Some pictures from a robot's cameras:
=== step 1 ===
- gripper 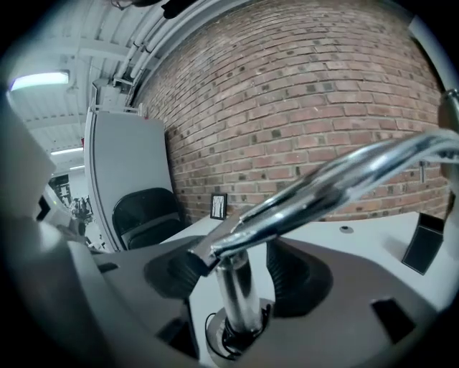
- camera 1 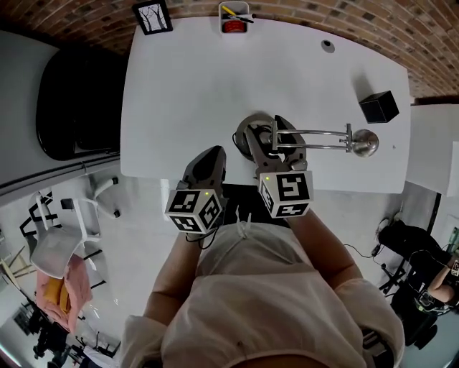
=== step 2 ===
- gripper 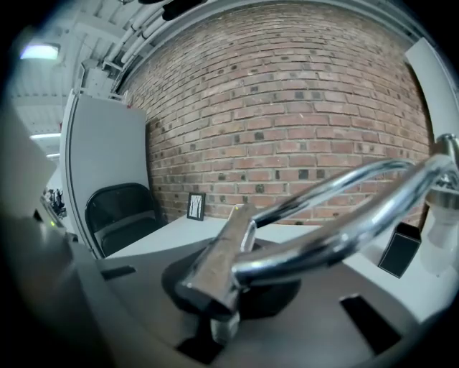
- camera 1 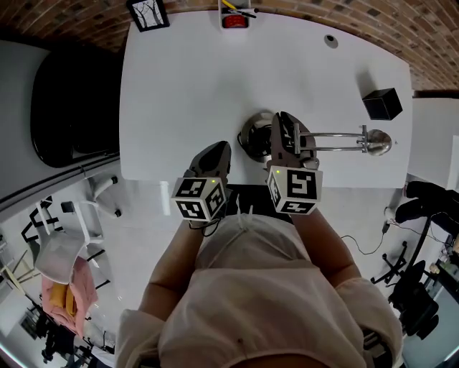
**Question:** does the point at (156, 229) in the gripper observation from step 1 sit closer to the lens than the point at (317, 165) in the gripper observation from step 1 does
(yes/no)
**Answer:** no

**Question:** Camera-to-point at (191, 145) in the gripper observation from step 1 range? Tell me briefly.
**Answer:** Estimated at 691 mm.

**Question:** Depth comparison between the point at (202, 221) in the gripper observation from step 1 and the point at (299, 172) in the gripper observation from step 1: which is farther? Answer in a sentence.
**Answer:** The more distant is the point at (202, 221) in the gripper observation from step 1.

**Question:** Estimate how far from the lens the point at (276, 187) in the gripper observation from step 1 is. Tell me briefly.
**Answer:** 477 mm.

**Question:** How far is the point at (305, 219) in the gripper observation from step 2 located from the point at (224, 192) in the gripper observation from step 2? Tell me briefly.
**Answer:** Best guess: 407 mm.

